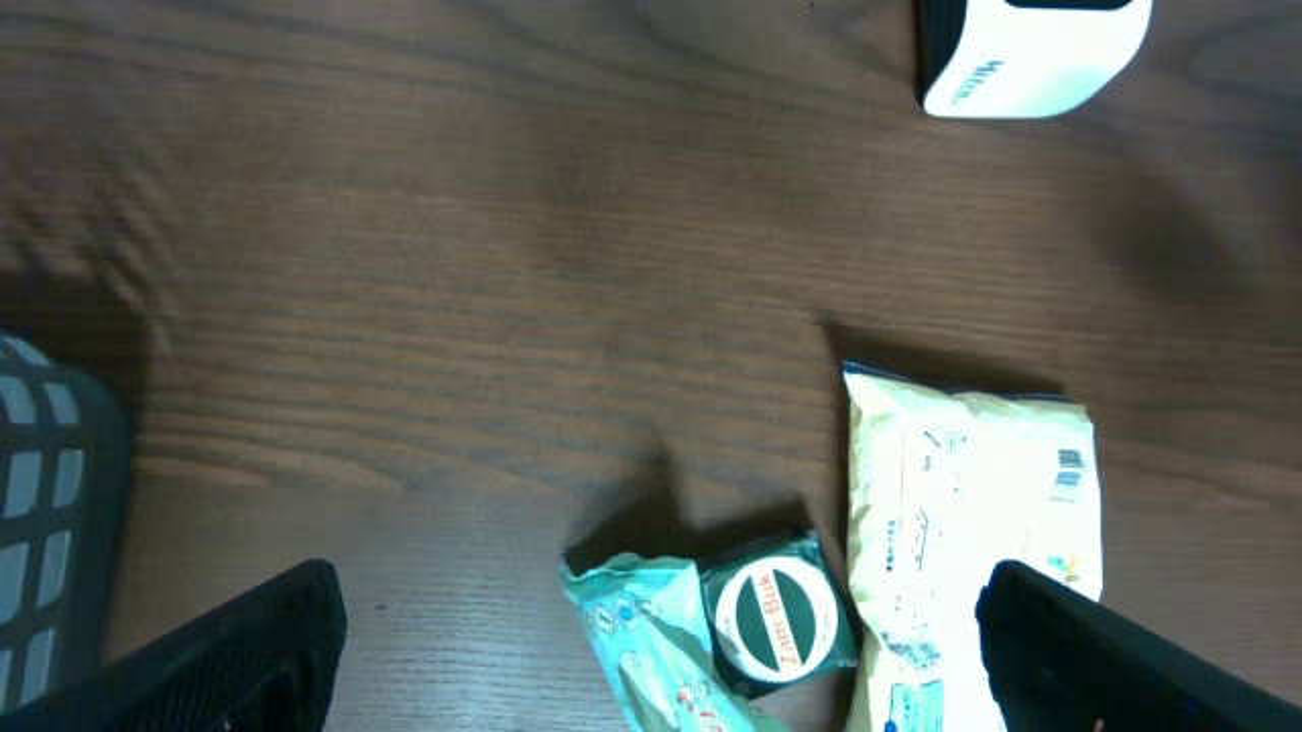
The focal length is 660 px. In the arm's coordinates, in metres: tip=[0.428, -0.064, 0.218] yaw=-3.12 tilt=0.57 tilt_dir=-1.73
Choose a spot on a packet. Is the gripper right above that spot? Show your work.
Packet: at (973, 470)
Going straight down, the gripper lands at: (599, 487)
Error right in the image ≈ 0.154 m
Error up in the image ≈ 0.011 m
Image right, in the arm's axes = (cos(yaw), sin(yaw)) = (cos(-3.12), sin(-3.12)) = (-1.000, -0.022)
Image up, in the arm's axes = (-sin(yaw), cos(yaw)) = (0.022, -1.000)
Move = error right × image right + error up × image up = 0.154 × (-1.000, -0.022) + 0.011 × (0.022, -1.000) = (-0.154, -0.014) m
Target = tip + move = (0.428, -0.064) + (-0.154, -0.014) = (0.274, -0.078) m
Distance to move = √((-0.154)² + (-0.014)²) = 0.155 m
Lined up (within 0.02 m)? 0.155 ≥ 0.02, so no
